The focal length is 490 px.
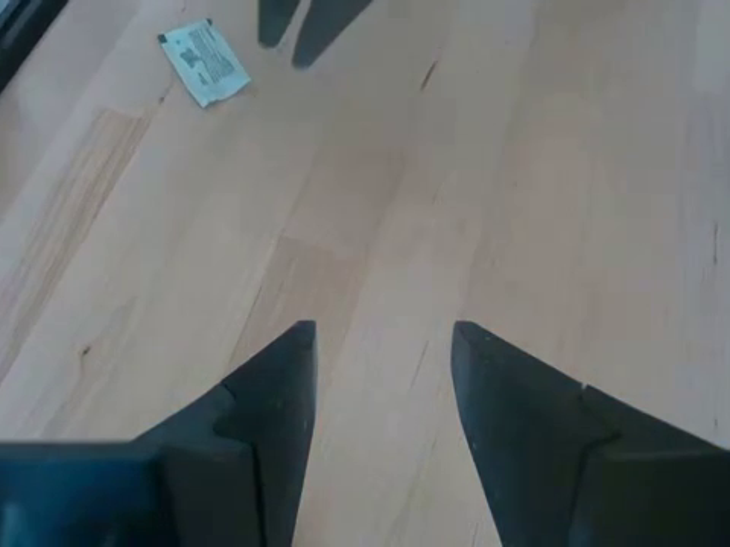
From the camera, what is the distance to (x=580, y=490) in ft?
0.210

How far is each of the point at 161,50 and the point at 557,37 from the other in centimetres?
23.7

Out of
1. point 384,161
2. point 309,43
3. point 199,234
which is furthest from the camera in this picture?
point 384,161

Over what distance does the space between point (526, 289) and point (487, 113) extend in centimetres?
10.4

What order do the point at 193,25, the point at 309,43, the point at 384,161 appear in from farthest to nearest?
1. the point at 193,25
2. the point at 384,161
3. the point at 309,43

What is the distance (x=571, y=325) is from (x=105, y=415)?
0.216 m

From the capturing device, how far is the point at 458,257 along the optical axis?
0.248 metres

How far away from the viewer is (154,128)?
0.872 ft

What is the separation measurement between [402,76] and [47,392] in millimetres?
246

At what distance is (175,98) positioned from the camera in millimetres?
274

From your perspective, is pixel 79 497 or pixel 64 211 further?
pixel 64 211

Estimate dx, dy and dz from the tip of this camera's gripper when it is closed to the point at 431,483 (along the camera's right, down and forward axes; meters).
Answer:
(0.024, 0.070, 0.100)

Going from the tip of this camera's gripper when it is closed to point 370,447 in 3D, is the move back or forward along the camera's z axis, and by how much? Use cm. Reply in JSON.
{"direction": "forward", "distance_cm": 10.4}

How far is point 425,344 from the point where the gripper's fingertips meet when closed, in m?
0.125

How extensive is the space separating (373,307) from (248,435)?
0.579 ft

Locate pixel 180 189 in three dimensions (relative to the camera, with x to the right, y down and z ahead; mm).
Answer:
(-97, -44, 253)

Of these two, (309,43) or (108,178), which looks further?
(108,178)

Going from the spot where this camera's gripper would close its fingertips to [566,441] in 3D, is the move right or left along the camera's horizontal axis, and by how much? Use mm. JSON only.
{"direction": "right", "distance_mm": 23}

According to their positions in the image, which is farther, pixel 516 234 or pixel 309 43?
pixel 516 234

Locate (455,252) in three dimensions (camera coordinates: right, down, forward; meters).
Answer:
(0.044, -0.010, 0.249)

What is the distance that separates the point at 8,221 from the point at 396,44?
0.236 m

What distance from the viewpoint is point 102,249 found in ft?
0.783

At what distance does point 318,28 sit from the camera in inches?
8.59

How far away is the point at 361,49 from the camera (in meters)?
0.293

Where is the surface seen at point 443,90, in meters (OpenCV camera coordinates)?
(0.044, -0.105, 0.285)

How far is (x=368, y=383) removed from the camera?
8.79 inches

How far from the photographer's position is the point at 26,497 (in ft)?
0.109
